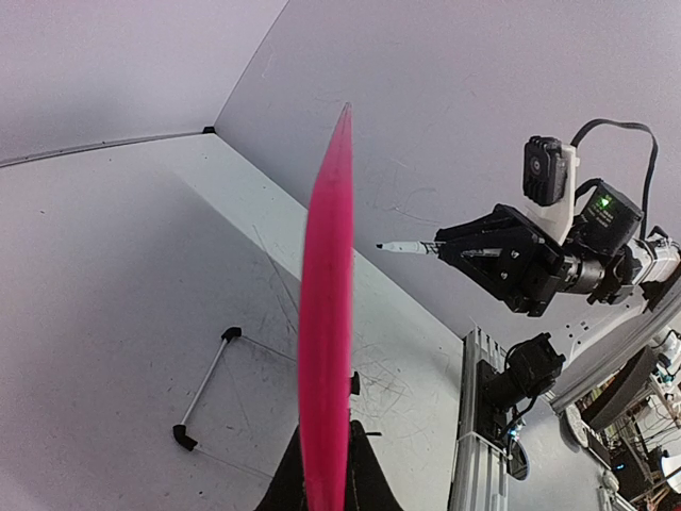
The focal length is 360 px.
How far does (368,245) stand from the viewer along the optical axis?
0.75m

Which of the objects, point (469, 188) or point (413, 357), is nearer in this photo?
point (413, 357)

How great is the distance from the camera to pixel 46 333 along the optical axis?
0.25 metres

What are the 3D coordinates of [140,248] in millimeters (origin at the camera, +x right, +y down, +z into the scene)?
(-231, 0, 401)

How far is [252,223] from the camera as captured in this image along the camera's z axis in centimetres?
58.3

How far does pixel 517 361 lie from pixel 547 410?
13.37 inches

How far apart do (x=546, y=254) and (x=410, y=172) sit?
1.425 ft

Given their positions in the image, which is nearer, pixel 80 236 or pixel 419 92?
pixel 80 236

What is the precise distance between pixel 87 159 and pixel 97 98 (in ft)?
0.31

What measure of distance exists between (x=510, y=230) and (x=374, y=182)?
0.45 metres

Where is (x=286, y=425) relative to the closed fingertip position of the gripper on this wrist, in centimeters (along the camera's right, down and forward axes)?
(-4.6, 13.0, 25.0)

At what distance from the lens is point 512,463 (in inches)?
18.43

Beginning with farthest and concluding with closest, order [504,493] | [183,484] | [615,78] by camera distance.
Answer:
1. [615,78]
2. [504,493]
3. [183,484]

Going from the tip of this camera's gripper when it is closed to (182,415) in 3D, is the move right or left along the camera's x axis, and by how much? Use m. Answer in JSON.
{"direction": "left", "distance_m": 0.135}

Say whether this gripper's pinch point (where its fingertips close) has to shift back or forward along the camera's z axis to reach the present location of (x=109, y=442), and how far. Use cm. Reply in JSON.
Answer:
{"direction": "forward", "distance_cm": 13.2}

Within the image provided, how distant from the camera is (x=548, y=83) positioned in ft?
1.73

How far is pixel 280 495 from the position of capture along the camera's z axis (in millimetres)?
59

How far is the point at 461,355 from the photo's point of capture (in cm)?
65.8

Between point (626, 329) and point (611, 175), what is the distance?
0.35m

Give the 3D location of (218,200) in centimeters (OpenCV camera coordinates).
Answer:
(-18.5, -7.9, 57.4)

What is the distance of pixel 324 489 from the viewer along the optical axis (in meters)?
0.06

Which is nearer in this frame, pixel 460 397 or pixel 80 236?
pixel 80 236

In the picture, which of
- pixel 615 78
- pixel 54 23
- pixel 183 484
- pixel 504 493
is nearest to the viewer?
pixel 183 484

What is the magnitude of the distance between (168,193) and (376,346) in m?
0.39

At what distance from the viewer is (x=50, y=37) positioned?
0.985ft

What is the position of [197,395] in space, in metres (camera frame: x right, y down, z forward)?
(-0.127, 0.140, 0.311)

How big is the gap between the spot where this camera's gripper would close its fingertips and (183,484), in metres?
0.24
